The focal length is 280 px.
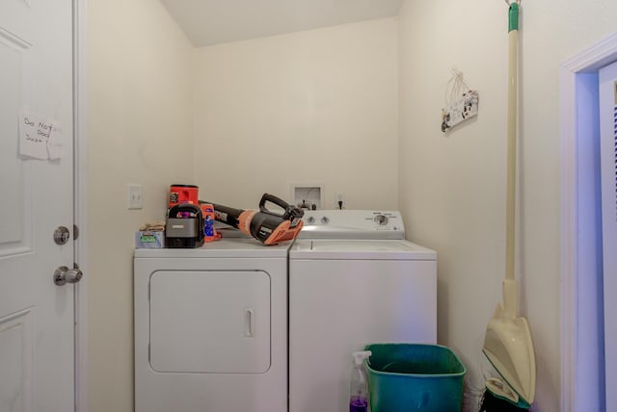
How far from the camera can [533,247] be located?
0.90 meters

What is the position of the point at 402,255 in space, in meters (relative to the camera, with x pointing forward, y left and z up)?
(1.33, -0.45, -0.24)

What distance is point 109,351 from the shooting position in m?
1.27

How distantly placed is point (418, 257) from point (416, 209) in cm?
61

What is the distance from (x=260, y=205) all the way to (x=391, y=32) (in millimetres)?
1757

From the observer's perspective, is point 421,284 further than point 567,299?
Yes

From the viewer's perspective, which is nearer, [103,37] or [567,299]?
[567,299]

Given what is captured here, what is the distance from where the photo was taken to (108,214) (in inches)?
50.2

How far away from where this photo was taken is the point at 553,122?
821mm

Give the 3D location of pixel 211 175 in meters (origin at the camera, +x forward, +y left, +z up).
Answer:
(2.33, 0.80, 0.25)

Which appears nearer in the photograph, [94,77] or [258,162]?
[94,77]

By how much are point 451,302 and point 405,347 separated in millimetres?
364

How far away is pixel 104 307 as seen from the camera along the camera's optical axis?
1248 mm

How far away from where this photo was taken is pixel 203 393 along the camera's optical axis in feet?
4.47

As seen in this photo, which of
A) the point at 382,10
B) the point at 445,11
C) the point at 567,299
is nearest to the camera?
the point at 567,299

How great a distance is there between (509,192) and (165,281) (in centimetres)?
150

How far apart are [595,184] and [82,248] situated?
1.73 metres

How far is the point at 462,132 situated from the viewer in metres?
1.33

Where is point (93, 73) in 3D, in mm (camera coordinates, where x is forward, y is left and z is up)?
(1198, 917, 564)

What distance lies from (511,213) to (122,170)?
1655 mm

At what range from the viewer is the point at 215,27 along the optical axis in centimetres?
207

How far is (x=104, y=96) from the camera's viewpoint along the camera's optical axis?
1265 millimetres

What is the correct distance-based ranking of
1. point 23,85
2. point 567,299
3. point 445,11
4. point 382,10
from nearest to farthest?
1. point 567,299
2. point 23,85
3. point 445,11
4. point 382,10
